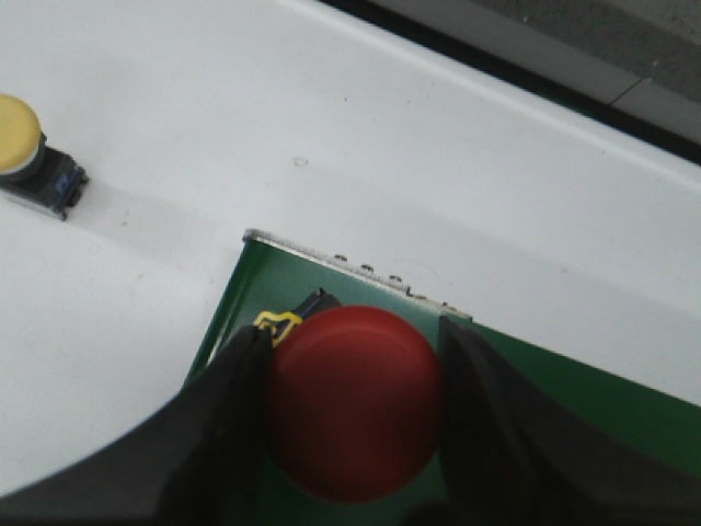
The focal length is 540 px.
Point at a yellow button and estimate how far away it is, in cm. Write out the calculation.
Position in the image: (20, 130)
Opposite edges: (20, 101), (20, 167)
Span in the image = 167 − 101 = 66 px
Actual span ≈ 3.0 cm
Distance = focal length × actual span / span in the image = 540 × 3.0 / 66 = 24.5 cm
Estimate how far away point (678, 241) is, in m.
0.37
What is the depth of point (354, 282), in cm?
24.6
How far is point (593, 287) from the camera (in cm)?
34.6
